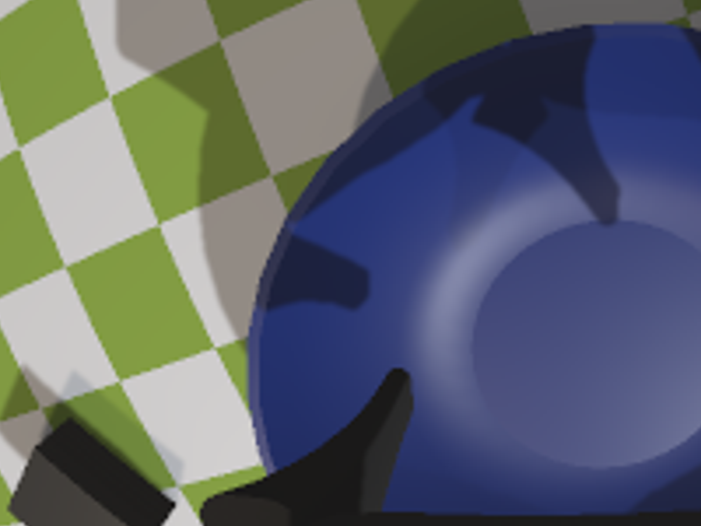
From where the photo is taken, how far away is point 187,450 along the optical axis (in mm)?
254

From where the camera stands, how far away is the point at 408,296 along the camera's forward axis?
206 millimetres

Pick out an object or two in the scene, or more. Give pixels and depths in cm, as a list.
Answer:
- bowl (611, 278): 19.9 cm

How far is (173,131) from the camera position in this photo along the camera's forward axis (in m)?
0.22

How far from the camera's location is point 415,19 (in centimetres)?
19.7

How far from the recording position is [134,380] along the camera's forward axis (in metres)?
0.25

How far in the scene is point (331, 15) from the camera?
0.20 m
